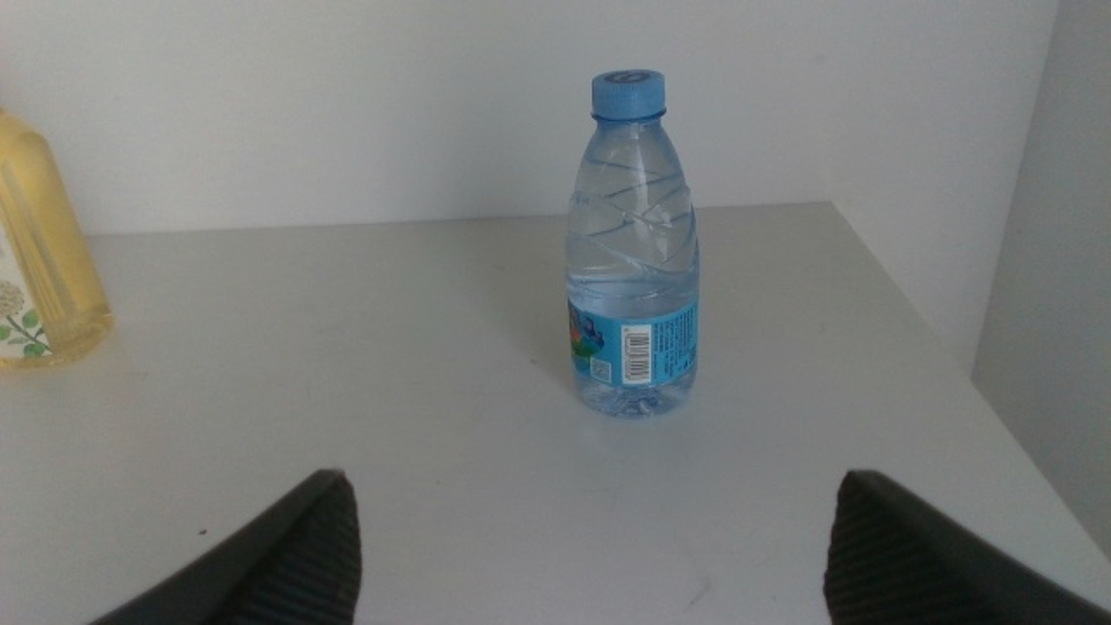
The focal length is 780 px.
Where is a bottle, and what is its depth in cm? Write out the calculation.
Location: (631, 219)
Edge pixels: (566, 243), (696, 243)
Apparent size = 696 − 566 = 130 px
True size ≈ 6.1 cm
Depth = focal length × true size / apparent size = 780 × 6.1 / 130 = 36.6 cm
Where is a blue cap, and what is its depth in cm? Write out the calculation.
Location: (627, 92)
Edge pixels: (592, 95), (663, 95)
Apparent size = 663 − 592 = 71 px
True size ≈ 3.0 cm
Depth = focal length × true size / apparent size = 780 × 3.0 / 71 = 33.0 cm
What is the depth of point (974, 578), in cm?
8.3
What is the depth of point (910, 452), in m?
0.365
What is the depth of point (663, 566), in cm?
31.5
